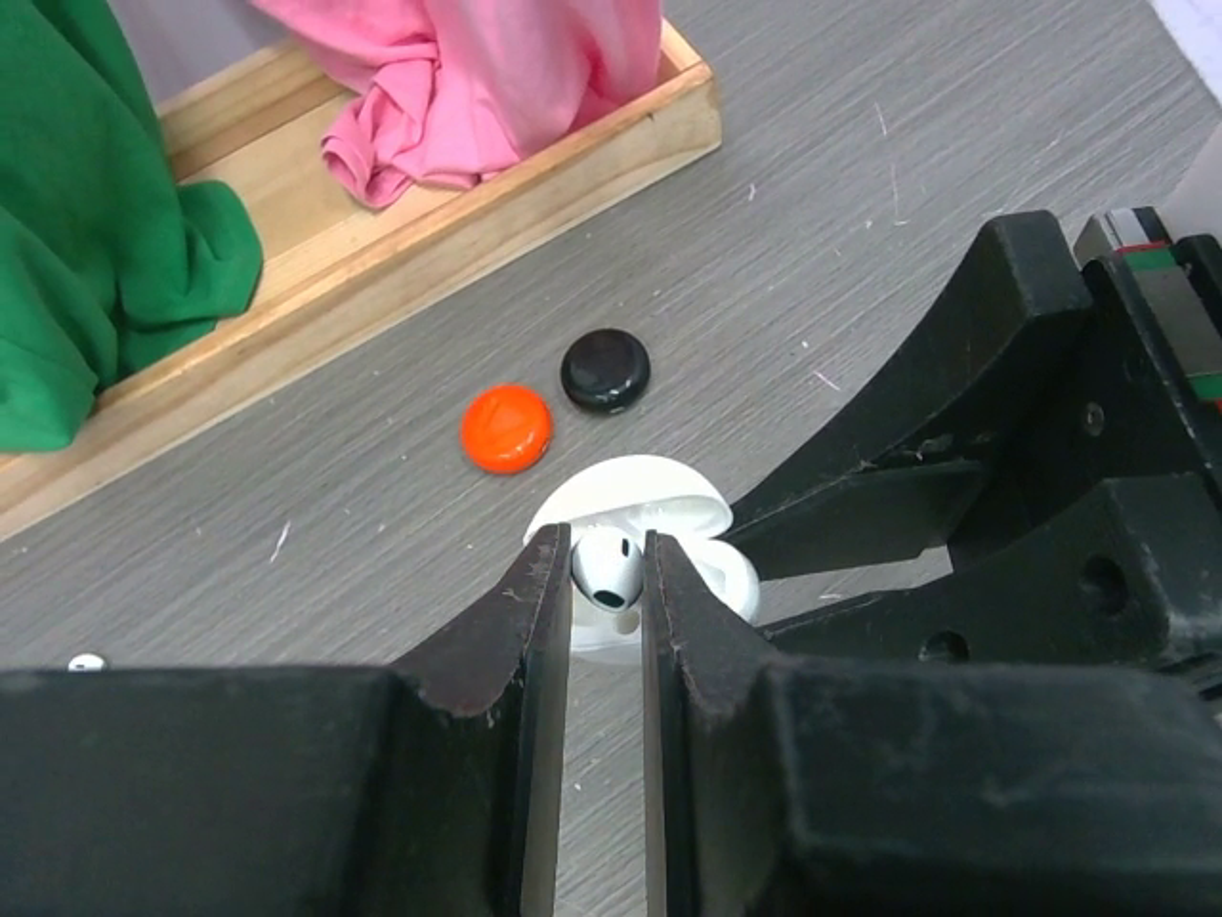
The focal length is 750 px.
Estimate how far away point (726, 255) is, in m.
0.434
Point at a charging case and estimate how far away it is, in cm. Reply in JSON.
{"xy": [638, 495], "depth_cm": 15.9}
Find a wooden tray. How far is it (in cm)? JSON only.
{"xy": [350, 268], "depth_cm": 41.8}
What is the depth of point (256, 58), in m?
0.518
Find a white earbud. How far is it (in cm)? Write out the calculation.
Position in the image: (608, 564)
Edges: (584, 594), (634, 544)
Apparent size = √((634 − 584)² + (594 − 544)²) = 71 px
Actual size ≈ 1.5 cm
Distance = focal length × actual size / apparent size = 750 × 1.5 / 71 = 15.8 cm
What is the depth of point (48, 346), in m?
0.354
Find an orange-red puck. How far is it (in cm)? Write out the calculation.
Position in the image: (506, 421)
Edges: (463, 429), (550, 429)
Apparent size = 550 − 463 = 87 px
Actual size ≈ 4.7 cm
Distance = focal length × actual size / apparent size = 750 × 4.7 / 87 = 40.5 cm
